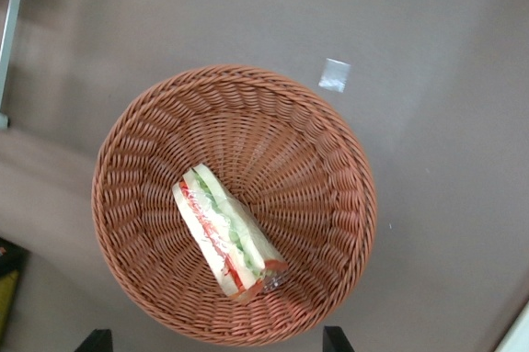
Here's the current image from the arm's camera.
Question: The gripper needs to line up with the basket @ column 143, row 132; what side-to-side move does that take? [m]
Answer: About 0.091 meters to the left.

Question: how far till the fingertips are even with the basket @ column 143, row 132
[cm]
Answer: Estimated 23.1 centimeters.

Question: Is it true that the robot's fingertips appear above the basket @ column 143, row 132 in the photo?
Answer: No.

